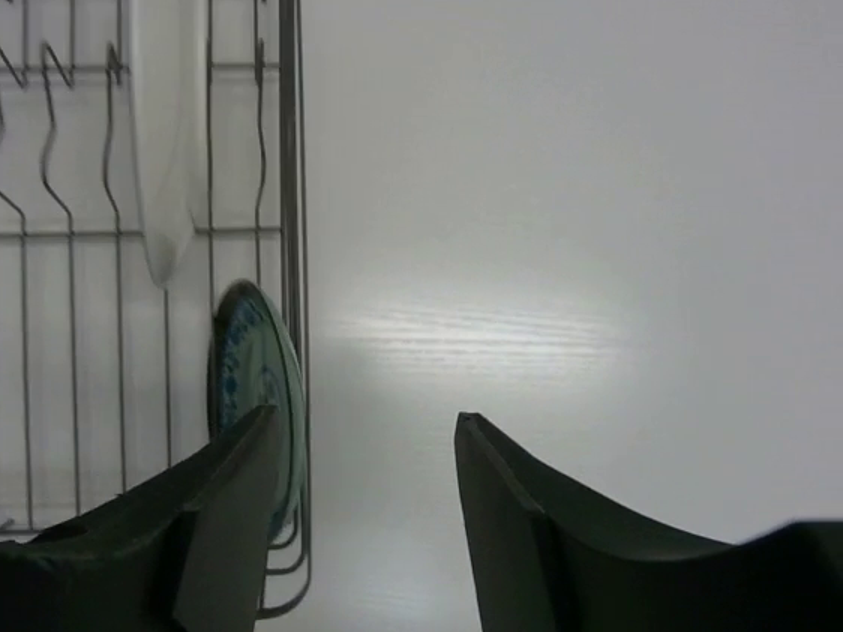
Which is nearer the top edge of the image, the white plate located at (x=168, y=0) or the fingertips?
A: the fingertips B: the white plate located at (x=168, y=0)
B
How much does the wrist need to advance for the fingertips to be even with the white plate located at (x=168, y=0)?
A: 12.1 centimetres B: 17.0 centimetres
B
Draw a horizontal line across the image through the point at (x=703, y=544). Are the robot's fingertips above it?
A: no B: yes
B
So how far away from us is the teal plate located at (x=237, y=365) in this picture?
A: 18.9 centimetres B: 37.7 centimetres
B
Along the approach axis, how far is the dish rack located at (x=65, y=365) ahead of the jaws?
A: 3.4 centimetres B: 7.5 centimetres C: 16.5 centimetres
C
